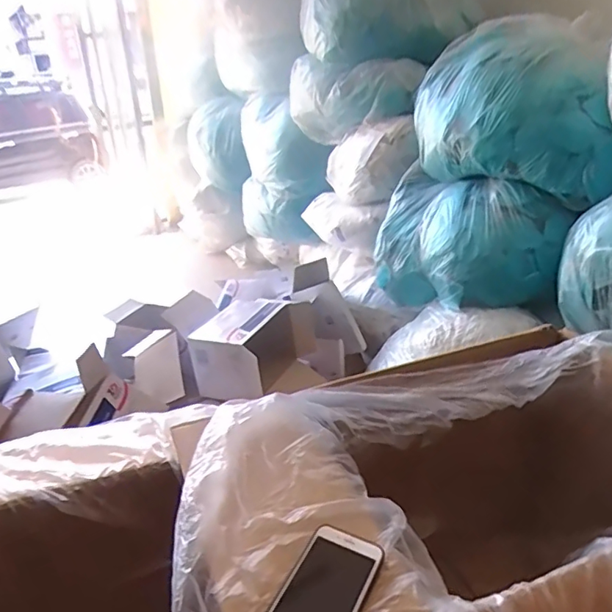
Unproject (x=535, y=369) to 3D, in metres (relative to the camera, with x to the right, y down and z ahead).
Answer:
(0.397, 0.109, 0.915)

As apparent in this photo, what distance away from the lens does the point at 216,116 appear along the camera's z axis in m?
2.687

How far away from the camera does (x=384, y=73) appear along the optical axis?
1.915 m

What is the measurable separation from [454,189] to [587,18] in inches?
23.48

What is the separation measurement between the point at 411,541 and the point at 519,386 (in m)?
0.392

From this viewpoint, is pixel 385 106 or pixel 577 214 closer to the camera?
pixel 577 214

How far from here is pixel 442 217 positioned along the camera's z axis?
5.246 feet

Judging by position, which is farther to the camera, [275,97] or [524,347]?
[275,97]

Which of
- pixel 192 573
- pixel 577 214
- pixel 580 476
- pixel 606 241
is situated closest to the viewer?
pixel 192 573

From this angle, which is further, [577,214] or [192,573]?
[577,214]

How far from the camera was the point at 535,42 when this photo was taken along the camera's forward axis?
1.524 m

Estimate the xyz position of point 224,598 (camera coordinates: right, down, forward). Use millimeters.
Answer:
(-81, 292, 515)

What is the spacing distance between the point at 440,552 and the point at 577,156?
1.056 metres

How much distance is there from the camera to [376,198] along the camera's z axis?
1.882 meters

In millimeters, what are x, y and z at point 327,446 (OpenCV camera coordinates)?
(29, 196, 728)

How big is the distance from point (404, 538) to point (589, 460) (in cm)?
63.2

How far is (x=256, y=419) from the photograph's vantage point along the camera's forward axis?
26.17 inches

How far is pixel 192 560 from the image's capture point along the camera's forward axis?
521mm

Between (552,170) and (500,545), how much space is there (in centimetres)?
95.8

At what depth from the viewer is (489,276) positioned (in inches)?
57.92

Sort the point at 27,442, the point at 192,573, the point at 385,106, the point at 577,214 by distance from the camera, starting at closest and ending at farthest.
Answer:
the point at 192,573
the point at 27,442
the point at 577,214
the point at 385,106

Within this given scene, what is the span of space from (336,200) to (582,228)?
0.972m

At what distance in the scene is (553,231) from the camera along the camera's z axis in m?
1.459
